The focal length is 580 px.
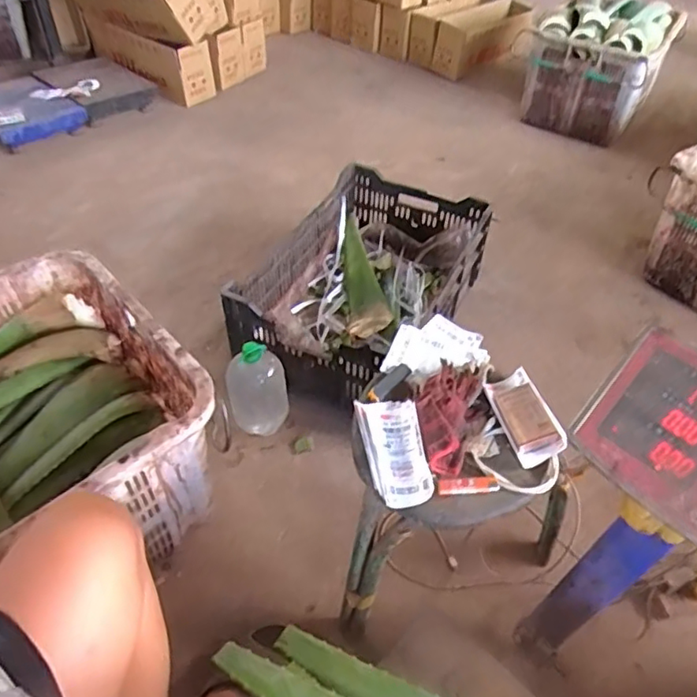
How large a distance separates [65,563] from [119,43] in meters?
2.43

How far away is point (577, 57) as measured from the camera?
2.20 meters

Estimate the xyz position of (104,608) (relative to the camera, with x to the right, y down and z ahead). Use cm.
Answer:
(-21.8, 23.2, 53.4)

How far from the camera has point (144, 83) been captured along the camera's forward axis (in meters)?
2.45

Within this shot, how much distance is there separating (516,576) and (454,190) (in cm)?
139.0

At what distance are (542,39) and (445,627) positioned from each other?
88.45 inches

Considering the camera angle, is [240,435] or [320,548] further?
[240,435]

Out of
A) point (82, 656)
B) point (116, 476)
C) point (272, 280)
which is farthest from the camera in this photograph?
point (272, 280)

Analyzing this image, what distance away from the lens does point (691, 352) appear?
21.49 inches

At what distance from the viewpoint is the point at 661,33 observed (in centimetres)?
223.6

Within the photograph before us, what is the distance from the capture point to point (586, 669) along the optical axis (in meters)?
0.93

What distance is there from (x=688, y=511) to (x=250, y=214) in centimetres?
167.6

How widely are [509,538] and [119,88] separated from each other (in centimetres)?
224.3

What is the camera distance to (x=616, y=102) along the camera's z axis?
2.20 m

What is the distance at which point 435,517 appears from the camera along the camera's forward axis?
0.75m

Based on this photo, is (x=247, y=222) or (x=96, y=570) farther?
(x=247, y=222)

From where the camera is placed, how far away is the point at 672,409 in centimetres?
53.9

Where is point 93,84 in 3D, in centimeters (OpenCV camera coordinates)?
(-99.6, -103.2, 232.4)

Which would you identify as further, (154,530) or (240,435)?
(240,435)

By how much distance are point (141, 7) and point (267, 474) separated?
193.1 centimetres

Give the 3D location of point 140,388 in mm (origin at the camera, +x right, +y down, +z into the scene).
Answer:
(-363, 70, 1041)

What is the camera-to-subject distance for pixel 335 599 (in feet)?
3.30

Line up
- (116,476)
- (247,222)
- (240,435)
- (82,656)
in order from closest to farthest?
(82,656), (116,476), (240,435), (247,222)
